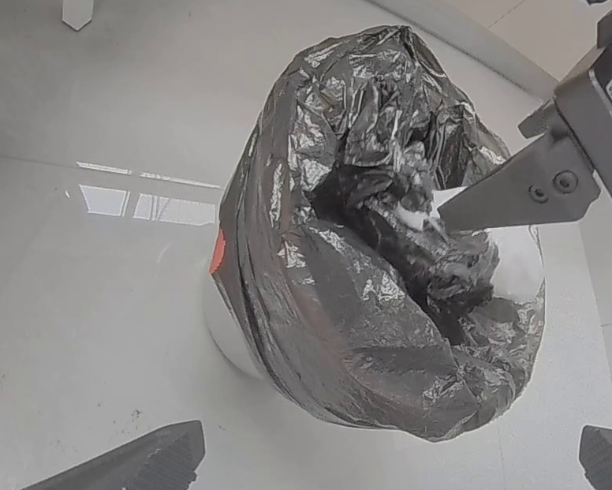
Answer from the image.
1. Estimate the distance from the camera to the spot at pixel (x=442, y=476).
about 47.9 centimetres
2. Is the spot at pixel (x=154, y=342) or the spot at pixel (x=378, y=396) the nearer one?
the spot at pixel (x=378, y=396)
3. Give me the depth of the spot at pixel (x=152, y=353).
about 37.7 centimetres
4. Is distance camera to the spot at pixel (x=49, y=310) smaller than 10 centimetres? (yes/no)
no
